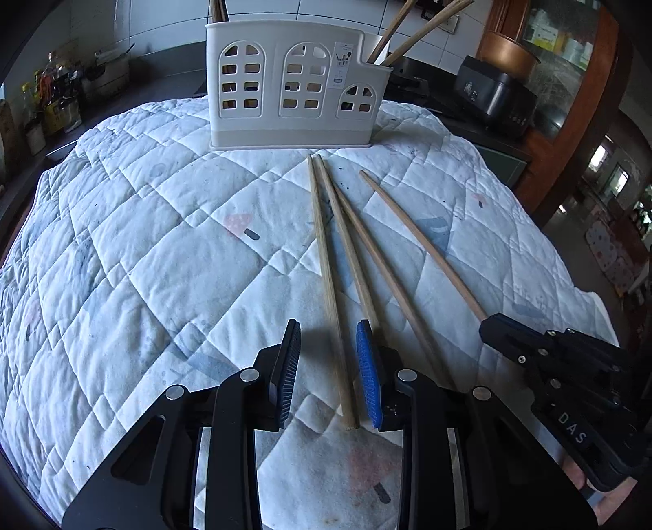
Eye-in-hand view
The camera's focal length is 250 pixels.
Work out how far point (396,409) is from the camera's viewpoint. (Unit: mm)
65
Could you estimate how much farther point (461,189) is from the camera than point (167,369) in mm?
160
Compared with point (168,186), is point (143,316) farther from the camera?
No
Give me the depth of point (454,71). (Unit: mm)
818
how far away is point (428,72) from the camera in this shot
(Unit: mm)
807
